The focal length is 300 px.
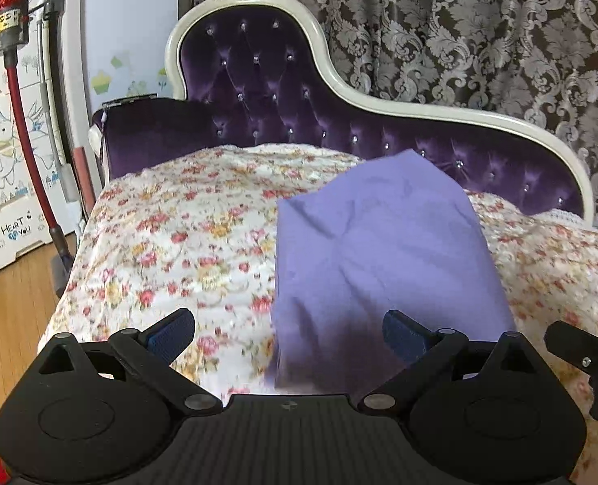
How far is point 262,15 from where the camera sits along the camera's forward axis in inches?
27.01

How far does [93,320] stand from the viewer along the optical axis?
0.276 metres

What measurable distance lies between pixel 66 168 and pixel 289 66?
2.806 feet

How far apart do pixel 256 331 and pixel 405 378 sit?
22.2 centimetres

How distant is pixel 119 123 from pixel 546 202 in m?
1.048

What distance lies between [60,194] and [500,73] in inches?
58.20

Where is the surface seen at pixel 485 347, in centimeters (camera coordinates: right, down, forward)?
(6.3, 3.5, 8.4)

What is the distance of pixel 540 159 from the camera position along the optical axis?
1.742ft

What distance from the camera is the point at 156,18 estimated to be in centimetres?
67.9

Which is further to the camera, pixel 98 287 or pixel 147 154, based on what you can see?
pixel 147 154

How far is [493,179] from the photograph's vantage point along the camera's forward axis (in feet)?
1.991

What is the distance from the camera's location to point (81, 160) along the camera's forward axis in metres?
0.707

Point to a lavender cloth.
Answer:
[381,256]

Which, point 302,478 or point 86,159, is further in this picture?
point 86,159

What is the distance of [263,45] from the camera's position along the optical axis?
717 millimetres

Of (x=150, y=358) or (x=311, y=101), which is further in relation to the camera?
(x=311, y=101)

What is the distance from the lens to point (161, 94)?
2.567 ft

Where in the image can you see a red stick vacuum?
(19, 114)

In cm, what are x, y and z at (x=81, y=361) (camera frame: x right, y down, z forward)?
(-6.1, 3.4, 6.5)
